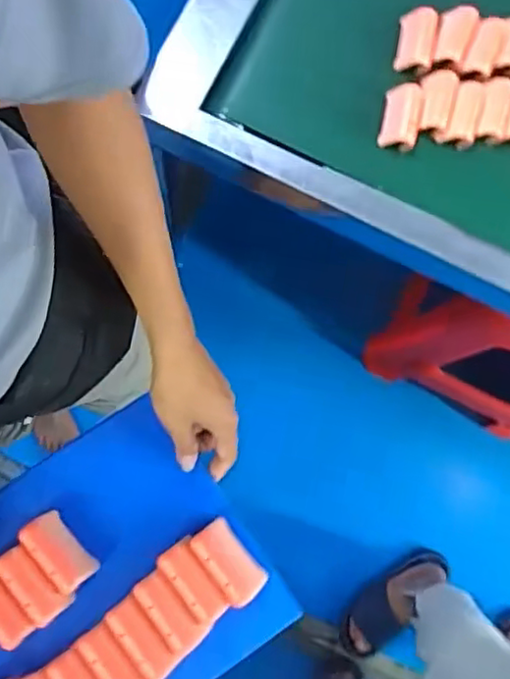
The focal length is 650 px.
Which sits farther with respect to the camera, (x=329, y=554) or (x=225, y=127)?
(x=329, y=554)

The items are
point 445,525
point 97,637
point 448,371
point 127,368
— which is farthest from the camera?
point 445,525

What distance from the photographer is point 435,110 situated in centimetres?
81.1

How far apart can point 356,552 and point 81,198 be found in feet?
3.948

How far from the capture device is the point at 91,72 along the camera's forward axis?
349mm

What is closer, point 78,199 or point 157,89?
point 78,199

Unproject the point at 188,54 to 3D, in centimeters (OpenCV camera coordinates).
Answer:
(-8.7, -36.8, 82.0)

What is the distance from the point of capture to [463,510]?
2002mm

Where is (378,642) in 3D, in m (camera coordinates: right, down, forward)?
(0.264, 0.655, 1.439)

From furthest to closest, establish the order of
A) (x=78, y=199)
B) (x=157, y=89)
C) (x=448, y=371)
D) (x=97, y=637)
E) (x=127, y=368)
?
(x=448, y=371) → (x=127, y=368) → (x=157, y=89) → (x=97, y=637) → (x=78, y=199)

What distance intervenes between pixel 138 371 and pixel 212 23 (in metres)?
0.477

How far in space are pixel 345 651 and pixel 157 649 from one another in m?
0.983

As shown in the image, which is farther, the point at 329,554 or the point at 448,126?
the point at 329,554

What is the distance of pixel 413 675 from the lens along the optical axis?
1397 mm

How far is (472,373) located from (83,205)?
3.375 ft

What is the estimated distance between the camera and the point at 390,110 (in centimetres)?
81.8

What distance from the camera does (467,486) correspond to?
6.630ft

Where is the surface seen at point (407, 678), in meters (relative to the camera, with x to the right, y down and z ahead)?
(0.315, 0.709, 1.397)

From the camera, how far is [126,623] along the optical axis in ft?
1.944

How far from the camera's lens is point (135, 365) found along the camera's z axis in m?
0.896

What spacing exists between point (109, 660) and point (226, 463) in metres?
0.209

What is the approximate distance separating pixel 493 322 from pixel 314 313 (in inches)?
20.90

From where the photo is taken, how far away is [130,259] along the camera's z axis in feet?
1.775
